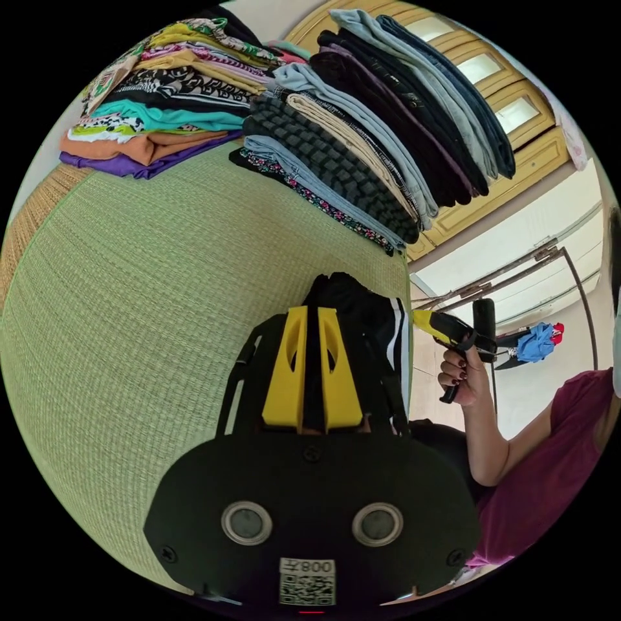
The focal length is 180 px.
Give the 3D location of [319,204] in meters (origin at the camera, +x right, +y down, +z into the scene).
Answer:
(0.012, -0.264, 0.389)

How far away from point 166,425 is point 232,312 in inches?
6.26

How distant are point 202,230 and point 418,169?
1.539 ft

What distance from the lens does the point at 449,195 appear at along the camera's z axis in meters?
0.331

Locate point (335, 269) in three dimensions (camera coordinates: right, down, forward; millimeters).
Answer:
(41, -90, 346)

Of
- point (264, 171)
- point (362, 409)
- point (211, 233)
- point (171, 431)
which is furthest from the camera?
point (264, 171)

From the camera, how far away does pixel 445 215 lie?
1.476 metres

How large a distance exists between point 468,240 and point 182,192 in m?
2.378

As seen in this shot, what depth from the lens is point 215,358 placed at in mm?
189

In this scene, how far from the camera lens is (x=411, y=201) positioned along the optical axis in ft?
1.155

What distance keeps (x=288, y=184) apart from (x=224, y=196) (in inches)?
6.62

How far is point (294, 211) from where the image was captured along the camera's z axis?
0.353 m

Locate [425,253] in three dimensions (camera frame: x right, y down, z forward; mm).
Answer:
(1453, -802, 2033)

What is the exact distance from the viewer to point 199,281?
208 millimetres

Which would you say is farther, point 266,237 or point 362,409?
point 266,237

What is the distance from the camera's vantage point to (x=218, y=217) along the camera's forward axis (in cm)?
25.5

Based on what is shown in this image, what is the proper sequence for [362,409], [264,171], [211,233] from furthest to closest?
[264,171]
[211,233]
[362,409]

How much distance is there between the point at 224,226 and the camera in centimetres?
25.5

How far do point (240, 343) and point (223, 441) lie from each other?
17.5 centimetres

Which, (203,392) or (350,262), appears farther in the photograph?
(350,262)

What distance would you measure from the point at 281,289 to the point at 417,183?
410 mm

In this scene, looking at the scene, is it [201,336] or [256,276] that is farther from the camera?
[256,276]

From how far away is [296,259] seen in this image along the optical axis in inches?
12.10
